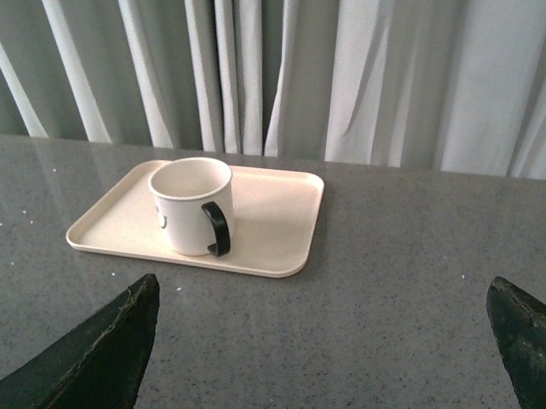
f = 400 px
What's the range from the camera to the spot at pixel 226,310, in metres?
0.412 metres.
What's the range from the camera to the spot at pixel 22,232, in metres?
0.539 metres.
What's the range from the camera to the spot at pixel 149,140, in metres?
0.779 metres.
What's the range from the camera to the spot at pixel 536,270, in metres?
0.441 metres.
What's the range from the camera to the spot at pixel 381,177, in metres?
0.634 metres.
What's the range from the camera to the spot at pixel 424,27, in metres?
0.525 metres.
